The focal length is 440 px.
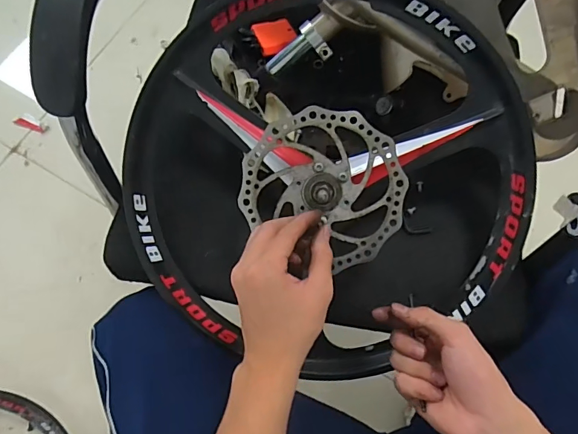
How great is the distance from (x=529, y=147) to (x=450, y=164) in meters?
0.103

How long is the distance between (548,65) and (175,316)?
0.467m

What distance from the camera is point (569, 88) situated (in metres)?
0.459

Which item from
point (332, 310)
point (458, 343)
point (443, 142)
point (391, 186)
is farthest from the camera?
point (332, 310)

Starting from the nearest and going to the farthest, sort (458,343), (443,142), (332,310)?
(458,343) → (443,142) → (332,310)

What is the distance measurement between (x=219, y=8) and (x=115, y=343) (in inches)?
14.02

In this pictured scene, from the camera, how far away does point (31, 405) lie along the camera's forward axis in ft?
2.733

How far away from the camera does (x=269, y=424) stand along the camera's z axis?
326 mm

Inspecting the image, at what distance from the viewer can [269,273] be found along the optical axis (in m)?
0.335

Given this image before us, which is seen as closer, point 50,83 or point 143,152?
point 50,83

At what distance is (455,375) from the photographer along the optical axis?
0.357 metres

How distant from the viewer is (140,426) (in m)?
0.403

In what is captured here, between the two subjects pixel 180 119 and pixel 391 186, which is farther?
pixel 180 119

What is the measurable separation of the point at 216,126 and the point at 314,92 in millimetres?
183

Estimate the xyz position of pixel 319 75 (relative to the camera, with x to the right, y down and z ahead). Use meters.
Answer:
(0.042, -0.190, 0.599)

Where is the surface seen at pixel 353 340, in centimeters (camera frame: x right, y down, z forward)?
(7.2, 13.7, 49.1)

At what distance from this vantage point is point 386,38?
1.642ft

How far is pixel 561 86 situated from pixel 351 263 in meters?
0.288

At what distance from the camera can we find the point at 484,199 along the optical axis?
514 millimetres

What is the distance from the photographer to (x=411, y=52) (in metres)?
0.478

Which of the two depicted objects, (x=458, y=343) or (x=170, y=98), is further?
(x=170, y=98)

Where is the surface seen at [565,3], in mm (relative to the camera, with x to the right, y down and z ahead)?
(272, -210, 437)

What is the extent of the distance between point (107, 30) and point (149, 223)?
2.701 ft
